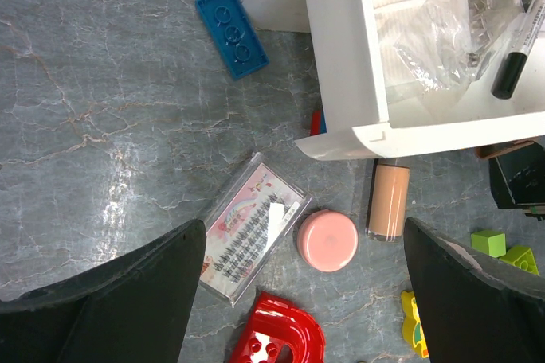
The round pink disc @ (x=328, y=233) is positioned to the gripper's right.
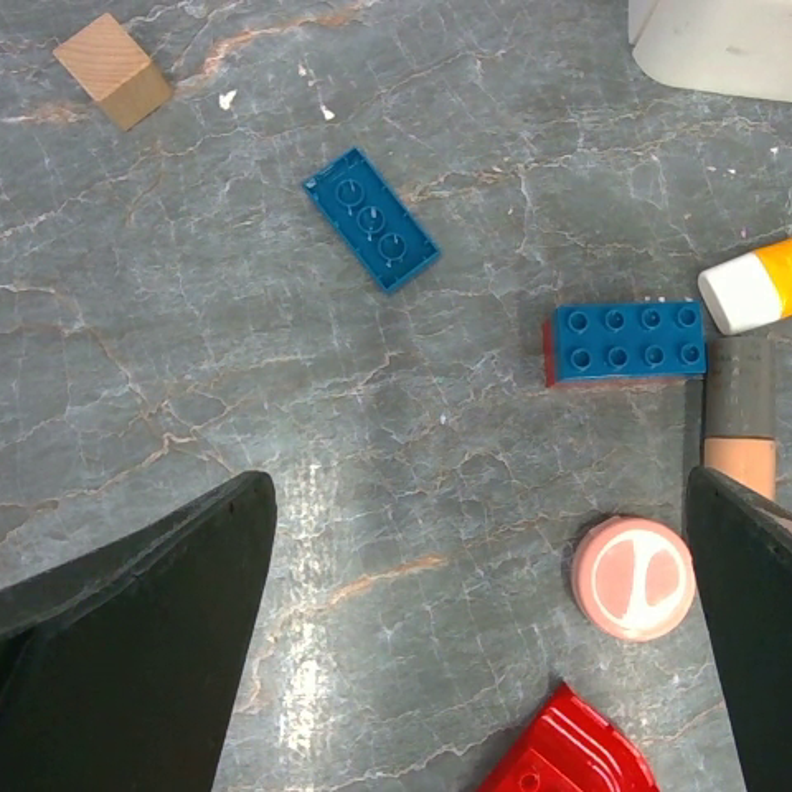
The wooden cube @ (x=103, y=56) is positioned to the gripper's left.
